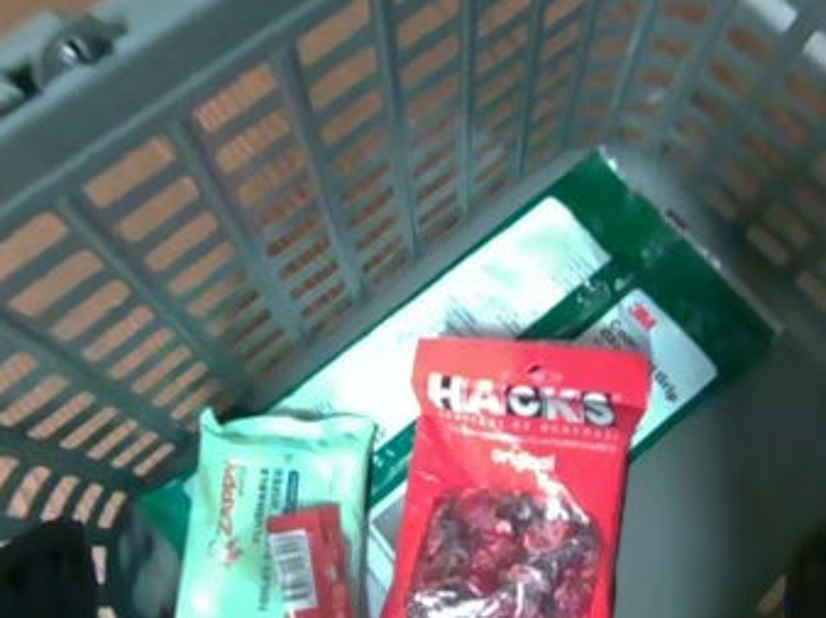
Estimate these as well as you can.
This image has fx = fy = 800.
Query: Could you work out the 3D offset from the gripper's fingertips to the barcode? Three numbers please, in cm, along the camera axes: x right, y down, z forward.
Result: -6.2, 8.1, 24.9
